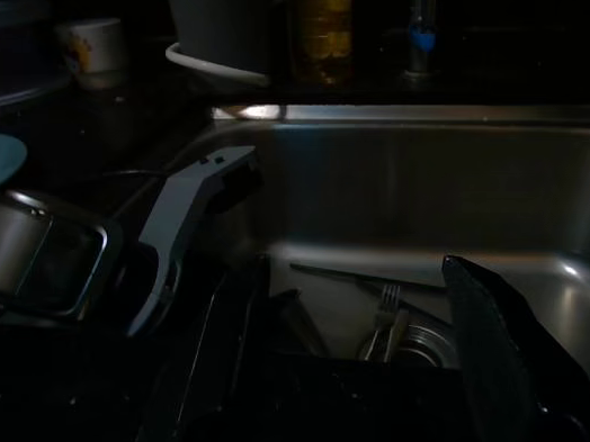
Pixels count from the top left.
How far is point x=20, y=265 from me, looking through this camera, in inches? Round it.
8 in
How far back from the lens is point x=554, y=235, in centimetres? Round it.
52 cm
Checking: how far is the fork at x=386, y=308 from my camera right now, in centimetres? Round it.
54 cm
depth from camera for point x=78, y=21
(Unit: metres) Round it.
0.61 m
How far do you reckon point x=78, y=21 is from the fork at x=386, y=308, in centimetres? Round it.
55 cm
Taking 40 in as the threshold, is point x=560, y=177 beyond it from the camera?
no
